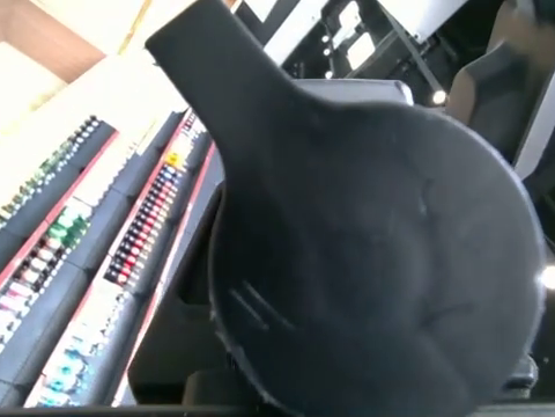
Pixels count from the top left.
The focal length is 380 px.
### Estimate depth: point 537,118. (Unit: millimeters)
179 mm

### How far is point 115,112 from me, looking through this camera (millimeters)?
1065 mm

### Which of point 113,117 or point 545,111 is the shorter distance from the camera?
point 545,111

